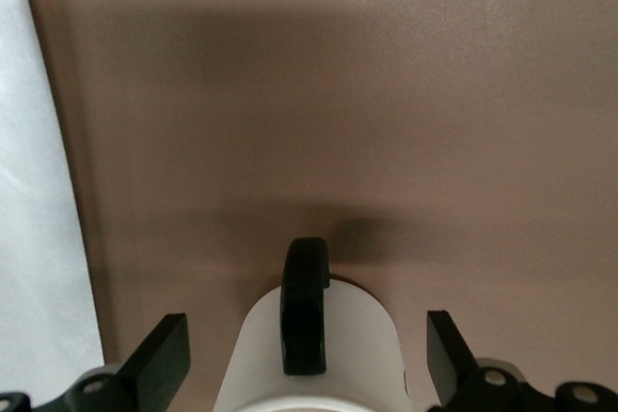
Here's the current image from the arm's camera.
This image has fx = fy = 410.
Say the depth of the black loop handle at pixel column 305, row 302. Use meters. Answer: I'd estimate 0.155 m.
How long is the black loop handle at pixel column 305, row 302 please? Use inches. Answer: My estimate is 2.3 in.
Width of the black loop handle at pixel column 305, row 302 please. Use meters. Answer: My estimate is 0.016 m.
